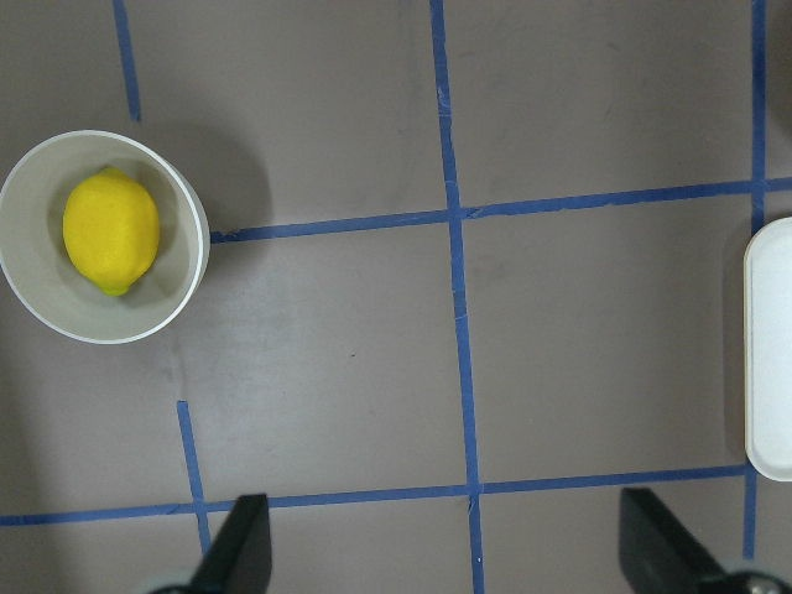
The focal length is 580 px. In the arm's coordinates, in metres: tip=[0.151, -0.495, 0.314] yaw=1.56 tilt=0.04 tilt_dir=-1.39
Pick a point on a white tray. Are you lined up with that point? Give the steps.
White tray: pixel (769, 254)
Spot straight below the gripper: (430, 320)
Gap right in the picture ≈ 0.266 m
Gap up in the picture ≈ 0.051 m
Picture right, in the arm's axes = (cos(yaw), sin(yaw)) = (cos(1.56), sin(1.56)) = (0.011, 1.000)
Picture up, in the arm's axes = (-sin(yaw), cos(yaw)) = (-1.000, 0.011)
Move = gap right × picture right + gap up × picture up = 0.266 × (0.011, 1.000) + 0.051 × (-1.000, 0.011) = (-0.048, 0.267) m
Goal = tip + move = (0.151, -0.495) + (-0.048, 0.267) = (0.103, -0.228) m
Length of the move = √((-0.048)² + 0.267²) = 0.271 m
Lined up (within 0.02 m)? 0.271 ≥ 0.02, so no
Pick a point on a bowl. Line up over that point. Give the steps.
Bowl: pixel (58, 296)
Spot straight below the gripper: (430, 320)
Gap right in the picture ≈ -0.284 m
Gap up in the picture ≈ 0.031 m
Picture right, in the arm's axes = (cos(yaw), sin(yaw)) = (cos(1.56), sin(1.56)) = (0.011, 1.000)
Picture up, in the arm's axes = (-sin(yaw), cos(yaw)) = (-1.000, 0.011)
Move = gap right × picture right + gap up × picture up = -0.284 × (0.011, 1.000) + 0.031 × (-1.000, 0.011) = (-0.034, -0.284) m
Goal = tip + move = (0.151, -0.495) + (-0.034, -0.284) = (0.117, -0.779) m
Length of the move = √((-0.034)² + (-0.284)²) = 0.286 m
Lined up before moving (within 0.02 m)? 0.286 ≥ 0.02, so no
